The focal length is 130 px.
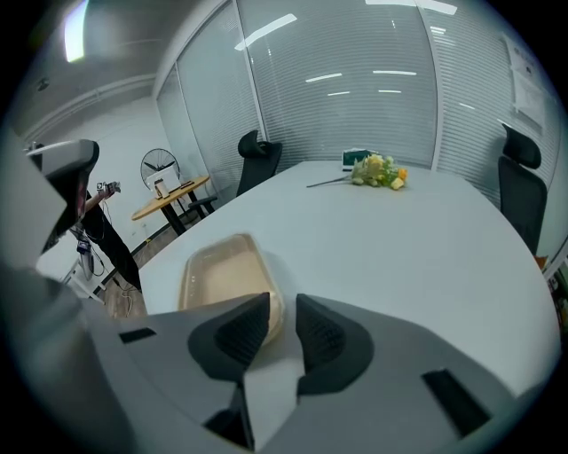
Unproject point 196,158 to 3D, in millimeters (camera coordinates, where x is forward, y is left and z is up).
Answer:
(1533, 1244, 965)

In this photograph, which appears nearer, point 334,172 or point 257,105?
point 334,172

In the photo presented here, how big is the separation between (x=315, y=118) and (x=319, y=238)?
808mm

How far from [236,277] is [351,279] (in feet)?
0.543

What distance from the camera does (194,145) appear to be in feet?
4.564

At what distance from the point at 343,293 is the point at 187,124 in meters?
2.187

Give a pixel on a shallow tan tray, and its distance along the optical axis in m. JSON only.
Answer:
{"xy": [222, 278], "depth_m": 0.192}

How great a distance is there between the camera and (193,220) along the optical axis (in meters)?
2.164

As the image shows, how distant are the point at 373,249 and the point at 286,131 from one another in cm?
94.1

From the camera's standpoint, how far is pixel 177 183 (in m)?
1.156

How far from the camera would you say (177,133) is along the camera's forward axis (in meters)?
1.418

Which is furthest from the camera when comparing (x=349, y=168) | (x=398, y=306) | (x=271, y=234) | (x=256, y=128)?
(x=256, y=128)

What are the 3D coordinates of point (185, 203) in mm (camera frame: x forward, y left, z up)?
(2296, 2032, 486)

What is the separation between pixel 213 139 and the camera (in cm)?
117.2

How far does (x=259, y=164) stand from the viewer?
0.863 metres

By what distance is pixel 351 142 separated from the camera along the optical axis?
2.138 feet

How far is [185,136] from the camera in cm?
137.0

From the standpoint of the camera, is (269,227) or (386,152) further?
(386,152)
